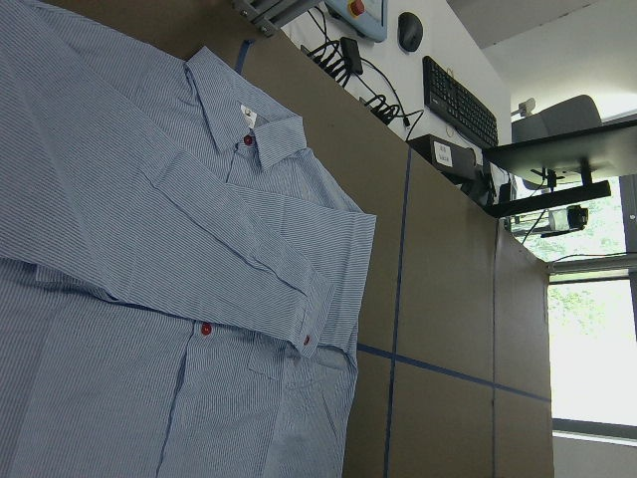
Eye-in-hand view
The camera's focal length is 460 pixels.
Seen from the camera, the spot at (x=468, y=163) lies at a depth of 120.1 centimeters.
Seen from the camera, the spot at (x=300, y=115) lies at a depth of 67.3 centimeters.
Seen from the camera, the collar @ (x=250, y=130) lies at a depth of 58.0 centimeters.
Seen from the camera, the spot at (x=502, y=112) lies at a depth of 166.4 centimeters.
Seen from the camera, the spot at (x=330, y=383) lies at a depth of 64.1 centimeters.
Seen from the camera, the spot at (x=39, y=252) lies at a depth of 37.5 centimeters.
